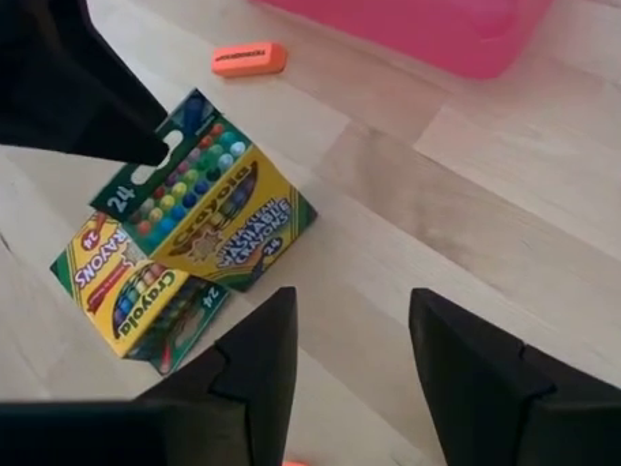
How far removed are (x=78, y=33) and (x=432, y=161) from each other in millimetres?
198

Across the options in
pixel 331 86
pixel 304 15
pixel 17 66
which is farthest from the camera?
pixel 304 15

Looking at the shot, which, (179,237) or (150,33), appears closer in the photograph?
(179,237)

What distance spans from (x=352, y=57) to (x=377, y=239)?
14.0 centimetres

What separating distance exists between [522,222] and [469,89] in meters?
0.10

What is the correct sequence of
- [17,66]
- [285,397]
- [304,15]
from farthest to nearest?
[304,15] → [17,66] → [285,397]

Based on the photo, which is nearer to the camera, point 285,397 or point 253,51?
point 285,397

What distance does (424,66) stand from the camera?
29.8 cm

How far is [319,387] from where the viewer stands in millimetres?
254

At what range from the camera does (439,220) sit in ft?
0.86

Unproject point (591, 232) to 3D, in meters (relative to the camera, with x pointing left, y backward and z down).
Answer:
(-0.151, -0.233, 0.000)

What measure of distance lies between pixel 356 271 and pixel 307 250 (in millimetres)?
36

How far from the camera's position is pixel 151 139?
19.6 cm

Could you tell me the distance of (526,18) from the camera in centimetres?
28.5

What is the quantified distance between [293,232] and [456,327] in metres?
0.20

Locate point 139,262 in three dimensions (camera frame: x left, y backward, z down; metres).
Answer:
(0.110, -0.288, 0.019)

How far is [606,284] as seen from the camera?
223 mm

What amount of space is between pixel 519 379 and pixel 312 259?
21.9cm

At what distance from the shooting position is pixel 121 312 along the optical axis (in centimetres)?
28.0

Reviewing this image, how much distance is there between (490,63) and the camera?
283 millimetres

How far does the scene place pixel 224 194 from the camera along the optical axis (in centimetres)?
21.3

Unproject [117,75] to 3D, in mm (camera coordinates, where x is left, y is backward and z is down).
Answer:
(76, -175, -62)

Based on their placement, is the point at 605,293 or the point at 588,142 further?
the point at 588,142
